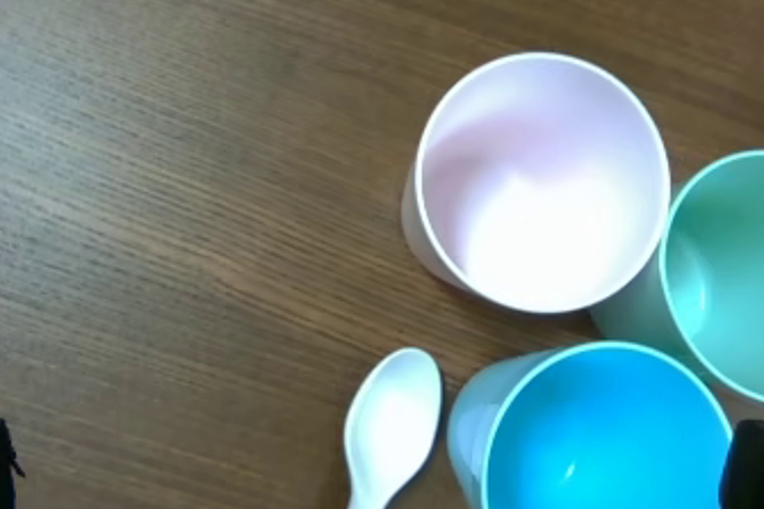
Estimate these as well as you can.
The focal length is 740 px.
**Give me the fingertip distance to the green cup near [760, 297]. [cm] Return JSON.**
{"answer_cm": 22.3}

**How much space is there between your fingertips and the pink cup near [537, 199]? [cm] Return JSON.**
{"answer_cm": 20.7}

